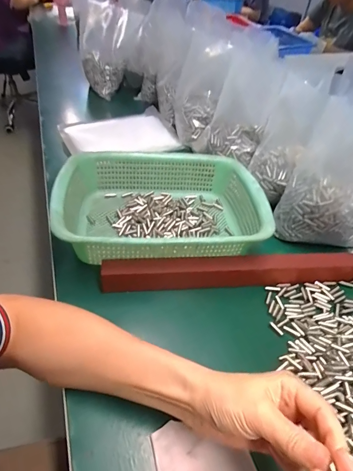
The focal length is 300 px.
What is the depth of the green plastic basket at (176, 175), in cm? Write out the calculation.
Edges: (49, 211), (267, 198)
Actual size ≈ 33.8 cm
Size in the image = √((267 − 49)² + (211 − 198)²) = 218 px
Depth = focal length × actual size ÷ size in the image = 300 × 33.8 ÷ 218 = 46.5 cm
